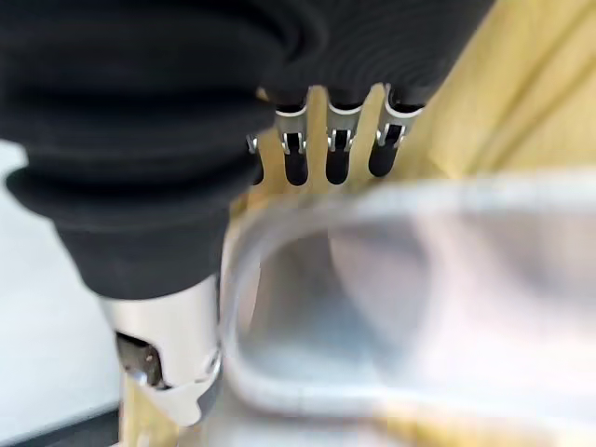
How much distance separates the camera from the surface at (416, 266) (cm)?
15

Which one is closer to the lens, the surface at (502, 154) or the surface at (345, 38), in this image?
surface at (345, 38)

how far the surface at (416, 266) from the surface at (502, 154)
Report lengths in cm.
8

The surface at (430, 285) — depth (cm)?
15

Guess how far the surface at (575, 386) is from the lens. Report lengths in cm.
12

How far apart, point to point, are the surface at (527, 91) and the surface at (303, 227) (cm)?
14

